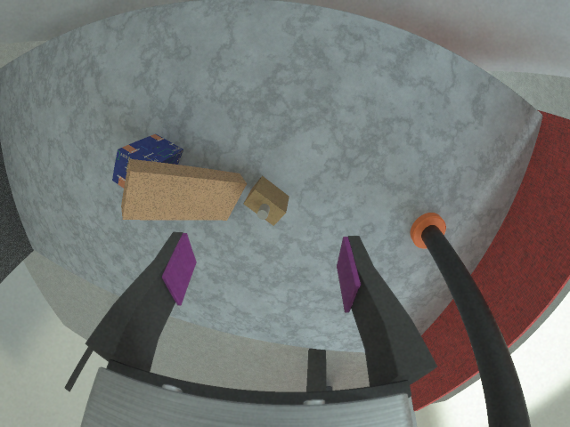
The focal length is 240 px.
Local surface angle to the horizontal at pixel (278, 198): 90 deg
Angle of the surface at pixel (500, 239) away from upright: 0 deg
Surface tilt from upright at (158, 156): 0 deg
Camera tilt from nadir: 29 deg
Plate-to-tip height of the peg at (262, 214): 0.9 inches
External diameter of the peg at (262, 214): 0.7 inches
